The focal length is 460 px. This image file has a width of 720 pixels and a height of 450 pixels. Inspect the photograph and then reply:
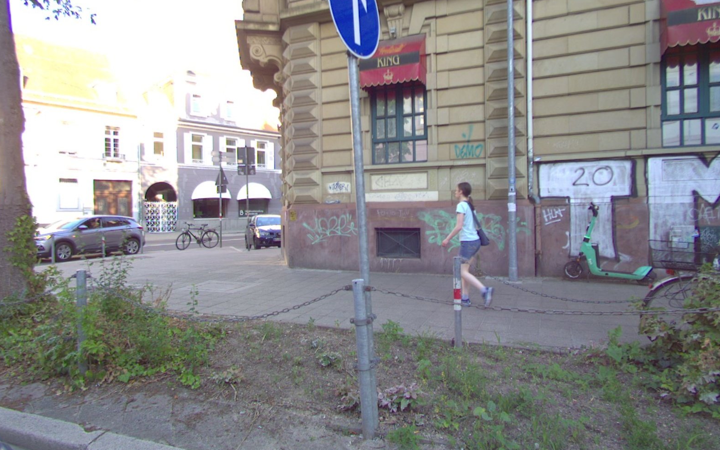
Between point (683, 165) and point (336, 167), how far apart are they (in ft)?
18.9

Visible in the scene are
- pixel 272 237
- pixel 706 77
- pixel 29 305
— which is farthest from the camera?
pixel 272 237

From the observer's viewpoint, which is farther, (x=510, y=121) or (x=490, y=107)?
(x=490, y=107)

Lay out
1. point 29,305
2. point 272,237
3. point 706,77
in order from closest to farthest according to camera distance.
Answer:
1. point 29,305
2. point 706,77
3. point 272,237

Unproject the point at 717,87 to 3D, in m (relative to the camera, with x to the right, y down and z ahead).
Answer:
(5.31, -2.00, 6.86)

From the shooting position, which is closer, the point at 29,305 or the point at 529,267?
the point at 29,305

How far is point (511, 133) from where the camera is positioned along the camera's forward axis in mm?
7450

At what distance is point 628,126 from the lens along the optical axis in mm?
7257

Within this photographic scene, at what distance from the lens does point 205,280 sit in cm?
844

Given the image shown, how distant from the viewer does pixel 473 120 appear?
26.7 feet

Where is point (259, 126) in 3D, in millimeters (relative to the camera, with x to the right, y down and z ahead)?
(-8880, -8455, 40022)

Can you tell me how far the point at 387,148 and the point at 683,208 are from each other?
15.8 ft

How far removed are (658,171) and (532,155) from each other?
1.81 m

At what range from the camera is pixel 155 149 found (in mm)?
38418

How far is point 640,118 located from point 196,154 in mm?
36354

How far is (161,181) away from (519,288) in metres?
31.7

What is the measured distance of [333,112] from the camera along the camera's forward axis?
9114 millimetres

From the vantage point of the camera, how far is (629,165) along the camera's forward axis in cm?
725

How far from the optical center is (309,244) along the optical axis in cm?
920

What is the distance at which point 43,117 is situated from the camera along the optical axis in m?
28.0

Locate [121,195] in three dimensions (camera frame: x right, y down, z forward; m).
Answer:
(-16.68, -1.98, 31.65)

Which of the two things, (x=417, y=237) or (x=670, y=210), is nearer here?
(x=670, y=210)

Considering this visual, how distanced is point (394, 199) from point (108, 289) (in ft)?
17.4
